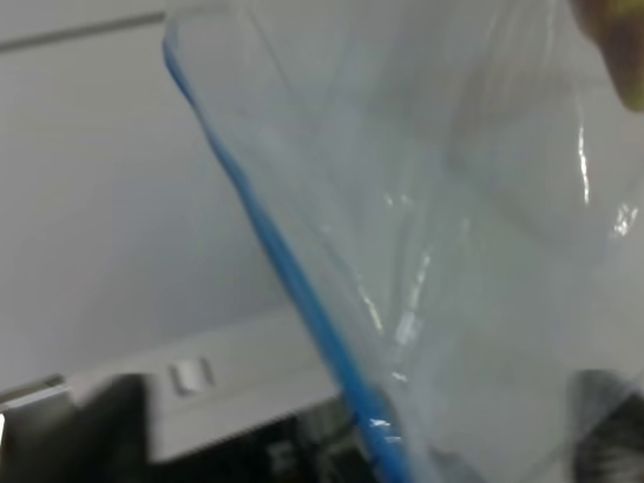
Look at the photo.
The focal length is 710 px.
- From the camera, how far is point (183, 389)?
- 134.8 centimetres
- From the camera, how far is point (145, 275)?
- 90.2 centimetres
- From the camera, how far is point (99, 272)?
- 88.1 centimetres
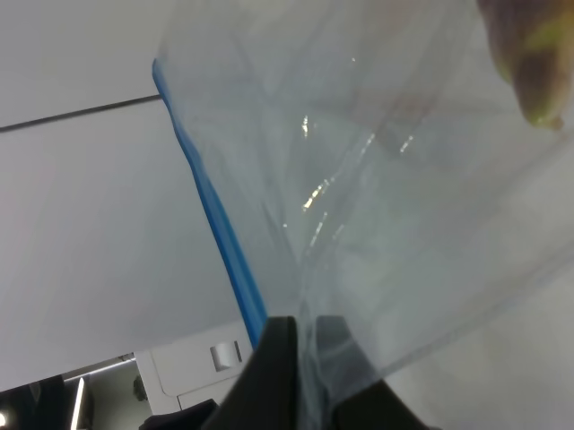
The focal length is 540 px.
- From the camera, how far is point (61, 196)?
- 80.3 centimetres
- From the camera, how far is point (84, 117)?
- 77.1 centimetres
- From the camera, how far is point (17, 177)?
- 77.8 centimetres
